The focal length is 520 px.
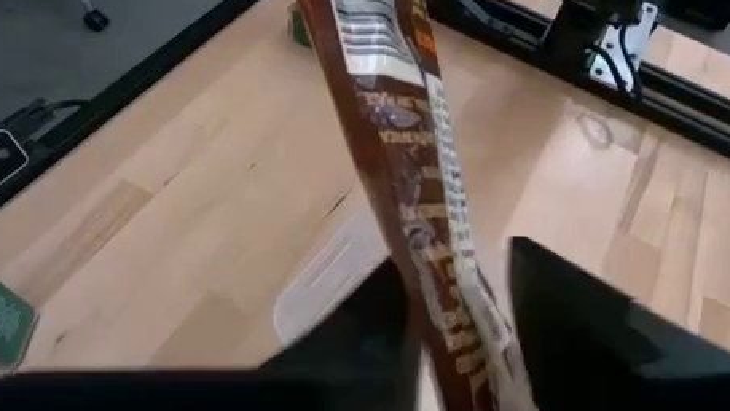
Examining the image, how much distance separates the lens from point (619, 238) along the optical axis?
482mm

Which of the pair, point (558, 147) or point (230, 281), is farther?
point (558, 147)

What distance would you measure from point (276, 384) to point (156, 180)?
1.562 ft

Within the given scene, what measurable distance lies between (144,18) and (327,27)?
1.832 meters

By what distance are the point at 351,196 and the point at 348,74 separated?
0.405m

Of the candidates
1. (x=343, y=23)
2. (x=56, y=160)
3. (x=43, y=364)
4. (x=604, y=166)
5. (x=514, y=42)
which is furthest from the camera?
(x=514, y=42)

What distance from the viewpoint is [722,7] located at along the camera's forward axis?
1931 mm

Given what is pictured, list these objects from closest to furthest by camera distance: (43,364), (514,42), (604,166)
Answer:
1. (43,364)
2. (604,166)
3. (514,42)

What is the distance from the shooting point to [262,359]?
0.401 m

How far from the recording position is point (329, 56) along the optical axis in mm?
81

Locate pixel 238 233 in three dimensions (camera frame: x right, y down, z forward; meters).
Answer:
(-0.107, 0.023, 0.455)

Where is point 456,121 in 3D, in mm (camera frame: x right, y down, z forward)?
(99, -90, 546)

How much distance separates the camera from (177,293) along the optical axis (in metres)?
0.424

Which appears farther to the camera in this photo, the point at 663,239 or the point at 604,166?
the point at 604,166

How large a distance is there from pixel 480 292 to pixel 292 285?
356 mm

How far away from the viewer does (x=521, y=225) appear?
0.481 metres

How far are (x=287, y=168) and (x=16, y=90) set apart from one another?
1345 mm

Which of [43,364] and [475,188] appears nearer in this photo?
[43,364]

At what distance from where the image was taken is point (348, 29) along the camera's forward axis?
82mm

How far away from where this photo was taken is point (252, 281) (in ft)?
1.422

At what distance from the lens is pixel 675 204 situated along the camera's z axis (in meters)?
0.509

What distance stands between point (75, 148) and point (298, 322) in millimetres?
264

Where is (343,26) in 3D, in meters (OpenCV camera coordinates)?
(-0.003, -0.028, 0.081)
